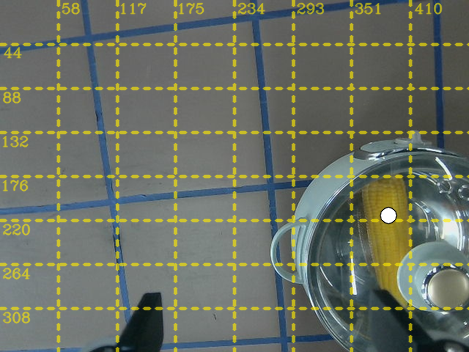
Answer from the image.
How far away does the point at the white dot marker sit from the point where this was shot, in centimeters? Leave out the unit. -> 39.2
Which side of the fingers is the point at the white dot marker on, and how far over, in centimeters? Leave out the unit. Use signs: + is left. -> -16.3
